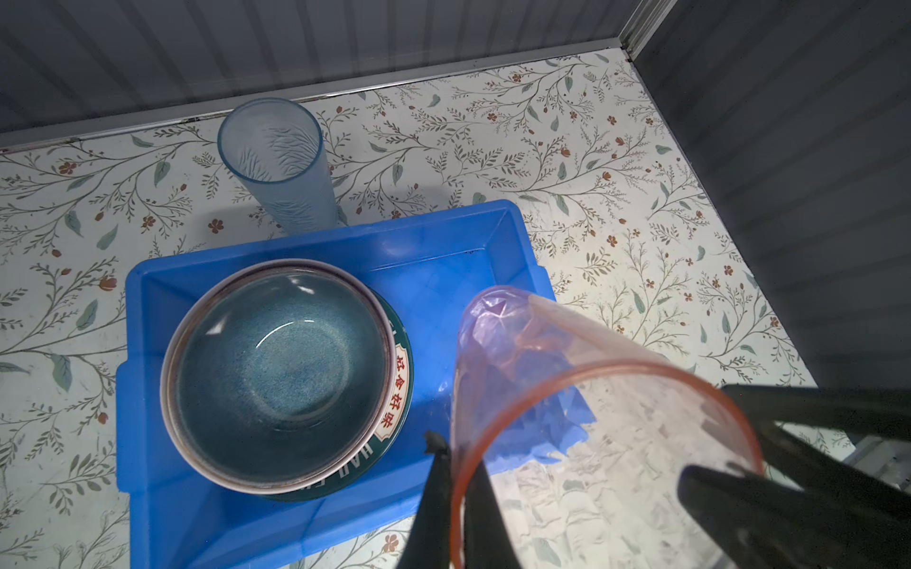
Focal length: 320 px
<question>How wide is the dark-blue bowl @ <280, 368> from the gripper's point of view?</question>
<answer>It measures about 14.7 cm.</answer>
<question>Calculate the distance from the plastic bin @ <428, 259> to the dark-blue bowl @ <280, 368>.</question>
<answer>About 20.6 cm.</answer>
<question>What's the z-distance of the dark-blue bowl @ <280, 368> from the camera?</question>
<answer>Its depth is about 27.6 cm.</answer>
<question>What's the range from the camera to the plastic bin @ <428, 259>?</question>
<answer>41.4 cm from the camera.</answer>
